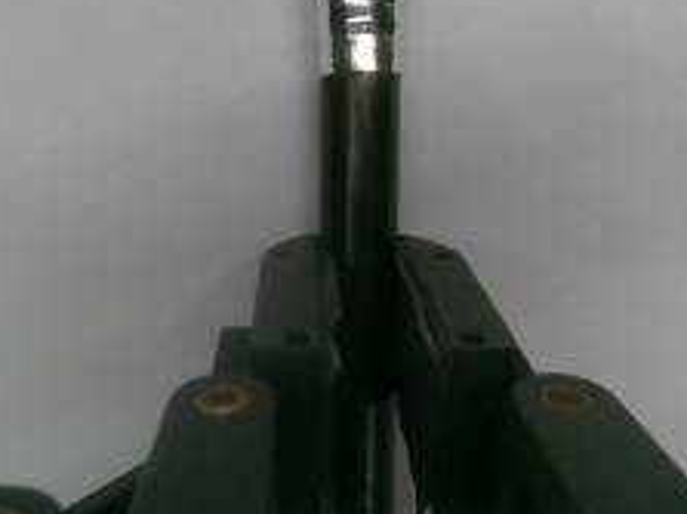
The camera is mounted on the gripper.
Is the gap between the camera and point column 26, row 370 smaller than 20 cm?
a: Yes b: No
a
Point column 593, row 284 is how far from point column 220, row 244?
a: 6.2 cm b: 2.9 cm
a
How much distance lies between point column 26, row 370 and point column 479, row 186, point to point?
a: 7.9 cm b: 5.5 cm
a
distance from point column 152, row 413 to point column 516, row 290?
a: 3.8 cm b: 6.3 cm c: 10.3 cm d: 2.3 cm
b
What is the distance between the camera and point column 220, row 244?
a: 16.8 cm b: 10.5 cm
b
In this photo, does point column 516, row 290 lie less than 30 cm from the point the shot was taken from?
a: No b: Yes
b
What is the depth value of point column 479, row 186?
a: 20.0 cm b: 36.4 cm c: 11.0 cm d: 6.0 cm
c
